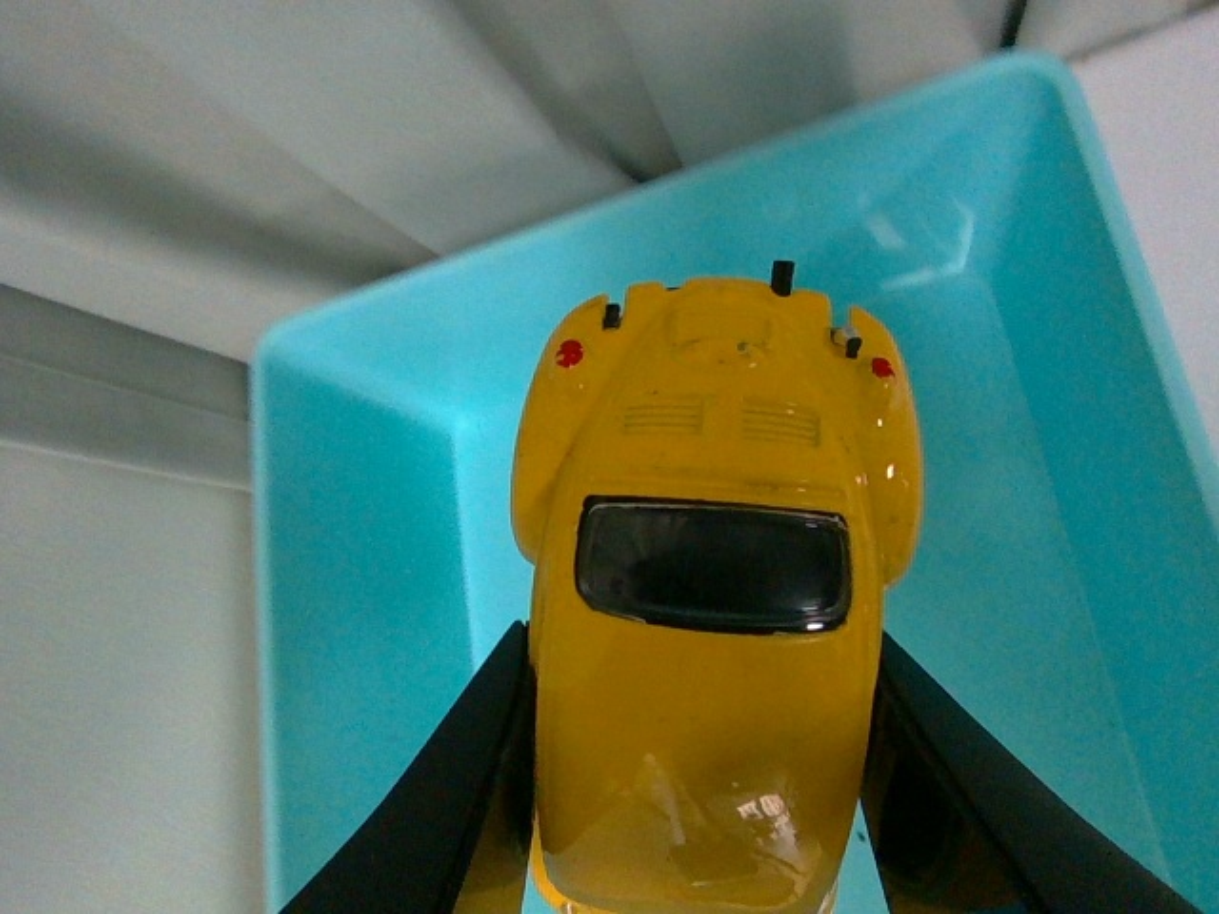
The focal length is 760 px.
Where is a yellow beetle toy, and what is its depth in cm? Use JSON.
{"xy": [709, 608], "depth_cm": 7.3}
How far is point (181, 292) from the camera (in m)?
0.28
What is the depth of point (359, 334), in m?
0.24
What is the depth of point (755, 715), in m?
0.07
